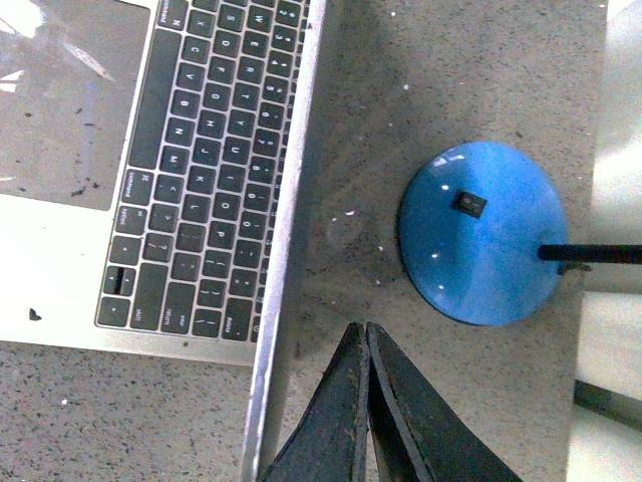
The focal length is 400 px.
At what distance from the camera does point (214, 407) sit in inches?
10.27

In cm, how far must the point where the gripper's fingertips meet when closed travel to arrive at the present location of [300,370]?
18.7

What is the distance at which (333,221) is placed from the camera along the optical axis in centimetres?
28.7

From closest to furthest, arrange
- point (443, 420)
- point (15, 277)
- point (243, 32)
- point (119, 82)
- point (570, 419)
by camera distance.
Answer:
1. point (443, 420)
2. point (15, 277)
3. point (119, 82)
4. point (243, 32)
5. point (570, 419)

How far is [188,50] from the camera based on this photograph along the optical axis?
0.266m

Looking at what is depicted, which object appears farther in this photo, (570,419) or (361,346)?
(570,419)

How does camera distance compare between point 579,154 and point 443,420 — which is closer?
point 443,420

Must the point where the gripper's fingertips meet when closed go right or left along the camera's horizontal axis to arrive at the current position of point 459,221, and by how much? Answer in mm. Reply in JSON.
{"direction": "right", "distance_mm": 91}

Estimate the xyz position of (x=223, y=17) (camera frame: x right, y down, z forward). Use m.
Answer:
(-0.068, -0.157, 0.273)

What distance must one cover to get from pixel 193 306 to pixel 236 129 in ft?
0.399

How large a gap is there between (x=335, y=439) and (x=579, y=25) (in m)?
0.429

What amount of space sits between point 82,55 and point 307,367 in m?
0.252

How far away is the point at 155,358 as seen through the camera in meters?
0.256

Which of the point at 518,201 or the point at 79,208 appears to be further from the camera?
the point at 518,201

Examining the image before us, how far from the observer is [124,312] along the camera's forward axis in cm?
24.6

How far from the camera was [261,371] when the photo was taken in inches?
3.58

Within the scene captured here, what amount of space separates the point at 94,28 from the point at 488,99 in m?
0.291

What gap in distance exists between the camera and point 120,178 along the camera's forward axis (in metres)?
0.252

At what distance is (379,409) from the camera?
82 millimetres

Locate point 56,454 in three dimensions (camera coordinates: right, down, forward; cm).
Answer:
(-16.0, 12.6, 23.9)

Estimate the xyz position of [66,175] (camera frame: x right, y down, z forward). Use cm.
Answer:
(-15.8, -4.4, 24.6)

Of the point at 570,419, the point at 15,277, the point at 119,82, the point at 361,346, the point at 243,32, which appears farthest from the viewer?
the point at 570,419

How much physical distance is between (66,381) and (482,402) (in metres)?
0.289

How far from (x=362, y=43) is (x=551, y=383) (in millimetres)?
307

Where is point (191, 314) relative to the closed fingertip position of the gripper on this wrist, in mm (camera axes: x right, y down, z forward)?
(-91, 22, 155)

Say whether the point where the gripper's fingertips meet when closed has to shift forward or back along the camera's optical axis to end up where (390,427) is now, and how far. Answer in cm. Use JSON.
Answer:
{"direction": "back", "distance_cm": 2.5}

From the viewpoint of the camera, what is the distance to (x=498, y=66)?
1.074ft
